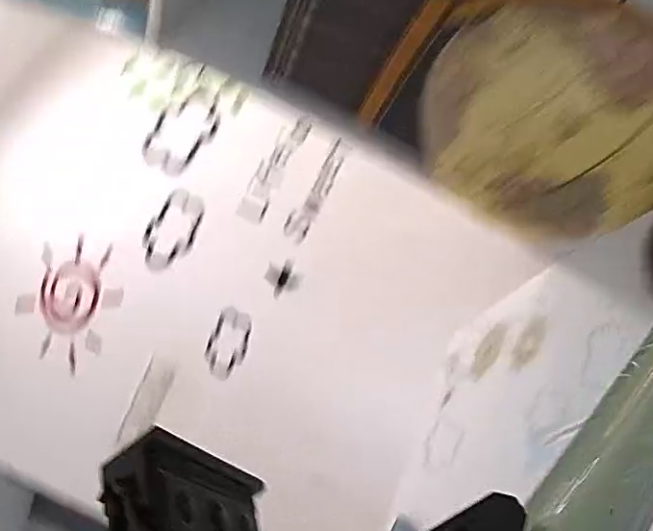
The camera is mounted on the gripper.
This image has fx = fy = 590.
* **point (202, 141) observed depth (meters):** 1.976
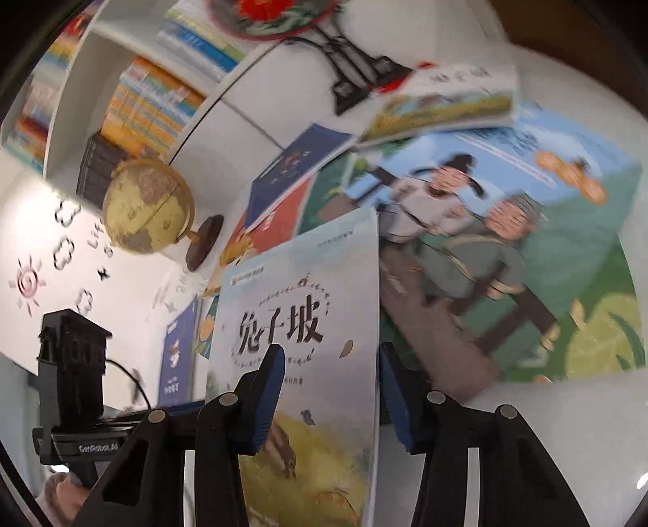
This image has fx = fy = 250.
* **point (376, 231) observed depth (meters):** 0.152
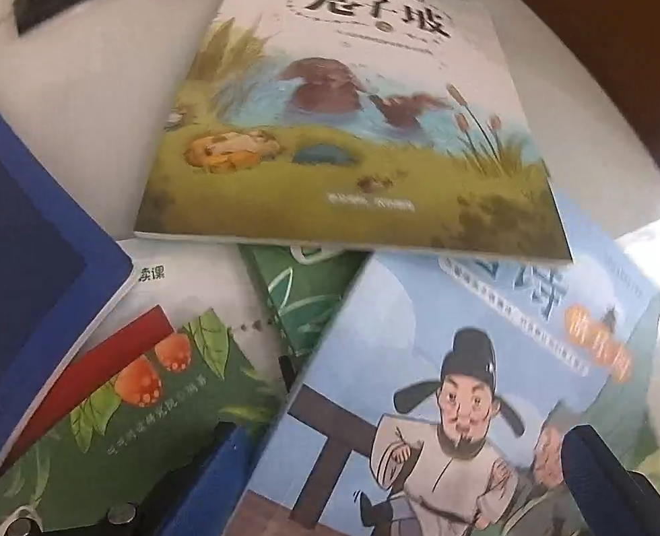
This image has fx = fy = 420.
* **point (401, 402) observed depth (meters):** 0.140
